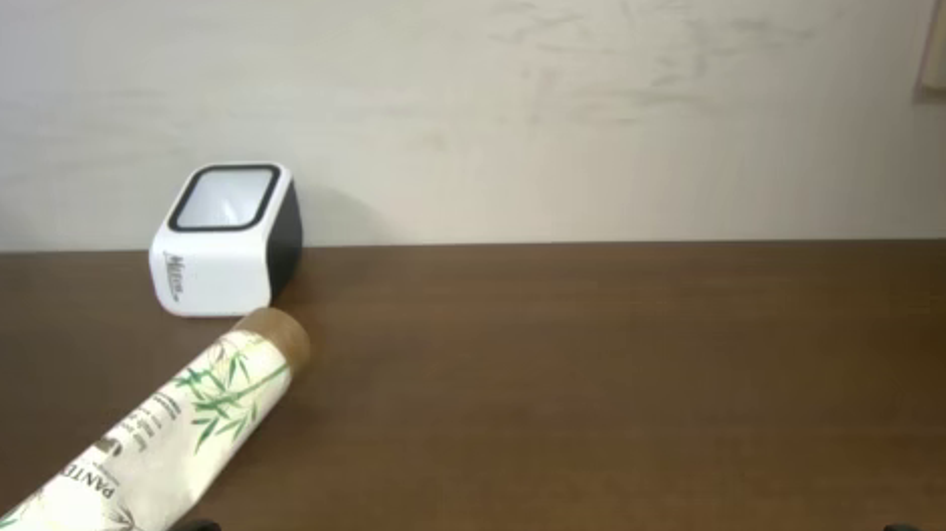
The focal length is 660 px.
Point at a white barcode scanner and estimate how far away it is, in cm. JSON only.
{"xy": [226, 242], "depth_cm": 49.1}
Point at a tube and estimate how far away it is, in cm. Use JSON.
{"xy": [137, 479], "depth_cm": 29.9}
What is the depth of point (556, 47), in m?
0.55
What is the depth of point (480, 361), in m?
0.45
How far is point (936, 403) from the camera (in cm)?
40.3
